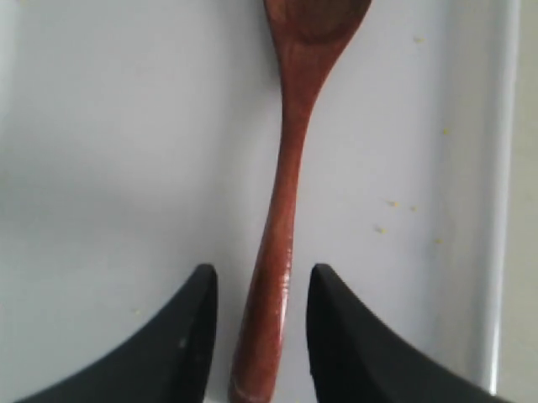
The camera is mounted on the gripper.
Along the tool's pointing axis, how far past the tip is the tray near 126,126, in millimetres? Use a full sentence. In the gripper's forward direction, the gap from the tips to the tray near 126,126 measures 39 mm.
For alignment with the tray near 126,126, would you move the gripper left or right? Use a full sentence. Relative to the gripper, the tray near 126,126 is on the left.
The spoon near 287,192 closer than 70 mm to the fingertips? yes
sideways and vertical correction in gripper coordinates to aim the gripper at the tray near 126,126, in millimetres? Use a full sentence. Aligning the claw with the tray near 126,126 in the gripper's own frame takes 47 mm left and 41 mm up.
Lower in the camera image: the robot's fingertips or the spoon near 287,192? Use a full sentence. The robot's fingertips are lower in the camera image.
